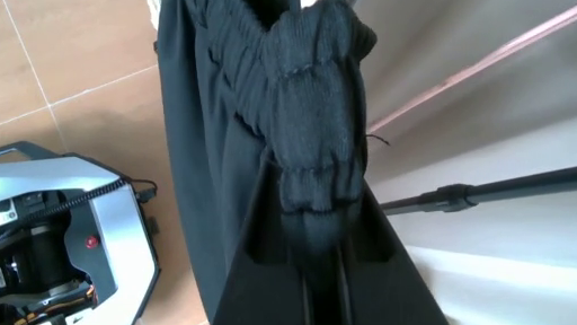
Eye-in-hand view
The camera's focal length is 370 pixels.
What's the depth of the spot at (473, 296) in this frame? 884 mm
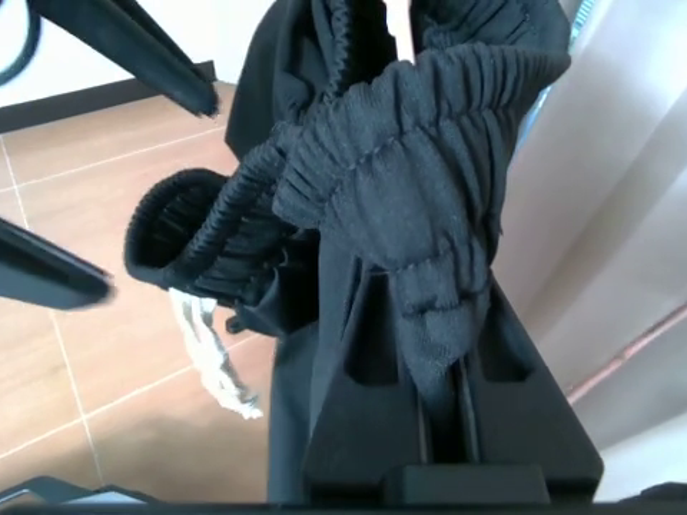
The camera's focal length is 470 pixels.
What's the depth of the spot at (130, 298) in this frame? 1336 mm
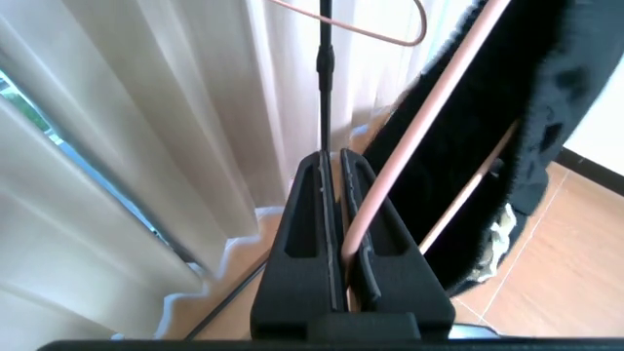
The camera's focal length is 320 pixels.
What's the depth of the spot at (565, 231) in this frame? 1225 mm
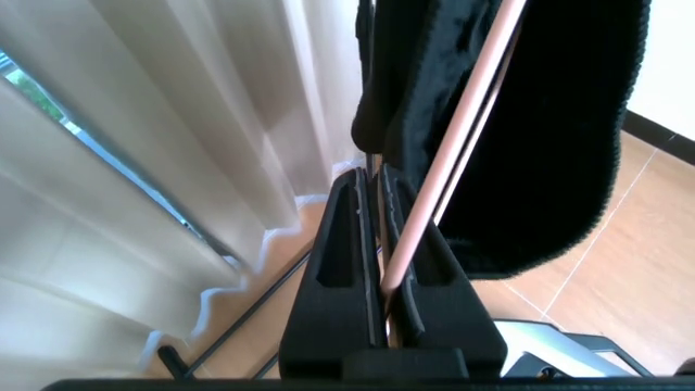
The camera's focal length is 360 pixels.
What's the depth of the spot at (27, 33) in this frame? 442 mm
